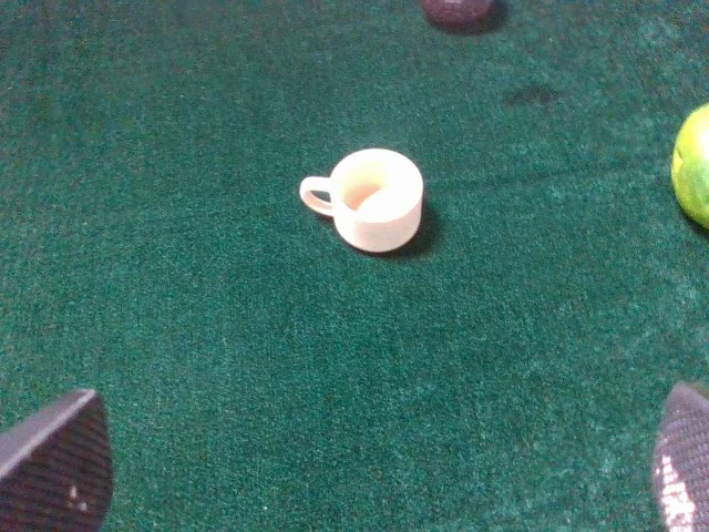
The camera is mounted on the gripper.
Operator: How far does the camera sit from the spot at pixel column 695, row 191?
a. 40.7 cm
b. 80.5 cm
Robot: a. 40.7 cm
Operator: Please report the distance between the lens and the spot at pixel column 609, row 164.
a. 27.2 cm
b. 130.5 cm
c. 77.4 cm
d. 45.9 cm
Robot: d. 45.9 cm
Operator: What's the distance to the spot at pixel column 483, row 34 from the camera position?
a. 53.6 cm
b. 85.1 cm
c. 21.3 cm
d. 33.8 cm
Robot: a. 53.6 cm
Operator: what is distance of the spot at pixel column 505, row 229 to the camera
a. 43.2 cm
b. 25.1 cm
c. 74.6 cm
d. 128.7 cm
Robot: a. 43.2 cm
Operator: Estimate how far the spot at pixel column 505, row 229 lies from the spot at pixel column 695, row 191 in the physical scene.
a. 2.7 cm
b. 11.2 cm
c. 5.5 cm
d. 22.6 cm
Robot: b. 11.2 cm
